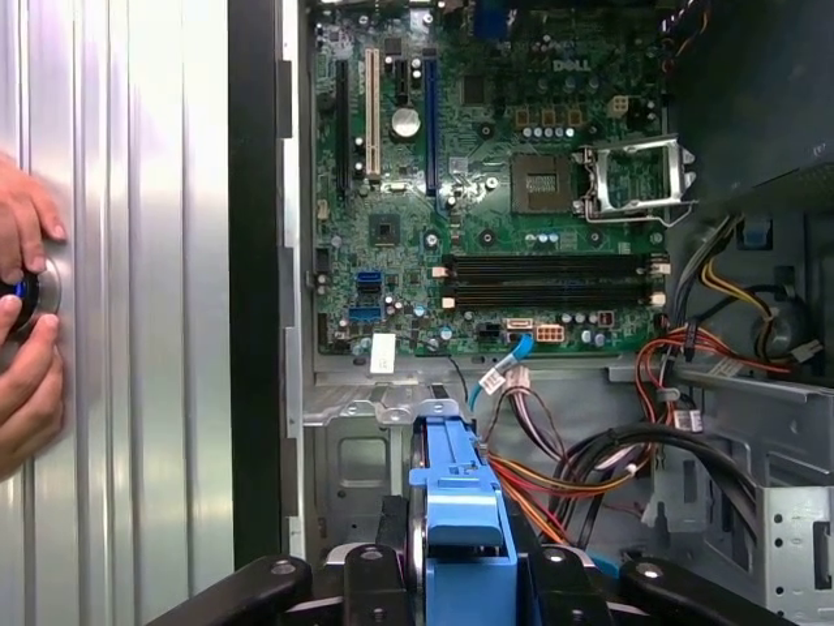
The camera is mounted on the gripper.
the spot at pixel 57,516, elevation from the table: 0 in.
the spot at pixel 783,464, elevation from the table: 5 in.
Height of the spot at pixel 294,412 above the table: 6 in.
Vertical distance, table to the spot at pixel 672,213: 1 in.
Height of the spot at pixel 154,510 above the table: 0 in.
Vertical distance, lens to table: 15 in.
